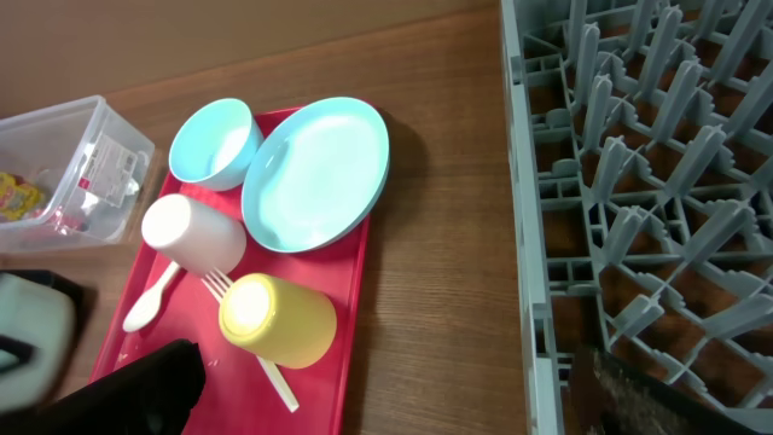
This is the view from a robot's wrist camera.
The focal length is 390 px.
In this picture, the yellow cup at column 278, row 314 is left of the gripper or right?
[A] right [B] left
[B] left
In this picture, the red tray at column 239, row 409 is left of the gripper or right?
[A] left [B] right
[A] left
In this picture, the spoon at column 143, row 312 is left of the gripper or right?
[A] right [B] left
[B] left
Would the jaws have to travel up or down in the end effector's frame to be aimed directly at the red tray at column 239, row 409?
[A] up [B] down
[B] down
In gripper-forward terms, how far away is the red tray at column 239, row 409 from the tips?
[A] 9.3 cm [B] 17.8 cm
[B] 17.8 cm
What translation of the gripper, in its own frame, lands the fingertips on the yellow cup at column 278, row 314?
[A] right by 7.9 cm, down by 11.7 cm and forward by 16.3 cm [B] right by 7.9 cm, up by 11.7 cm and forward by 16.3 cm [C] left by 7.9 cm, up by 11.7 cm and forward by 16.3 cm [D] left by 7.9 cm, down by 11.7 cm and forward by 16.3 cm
[D] left by 7.9 cm, down by 11.7 cm and forward by 16.3 cm
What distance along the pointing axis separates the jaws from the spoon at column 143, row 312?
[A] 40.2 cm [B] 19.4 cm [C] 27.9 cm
[C] 27.9 cm
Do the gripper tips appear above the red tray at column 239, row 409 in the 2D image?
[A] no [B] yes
[B] yes
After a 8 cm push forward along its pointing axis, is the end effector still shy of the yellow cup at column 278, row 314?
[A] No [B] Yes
[B] Yes
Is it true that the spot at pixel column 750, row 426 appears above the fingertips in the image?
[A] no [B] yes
[A] no
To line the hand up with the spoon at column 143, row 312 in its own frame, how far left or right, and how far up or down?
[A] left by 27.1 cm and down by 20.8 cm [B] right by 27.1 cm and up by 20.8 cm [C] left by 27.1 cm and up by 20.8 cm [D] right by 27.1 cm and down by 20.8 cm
[A] left by 27.1 cm and down by 20.8 cm
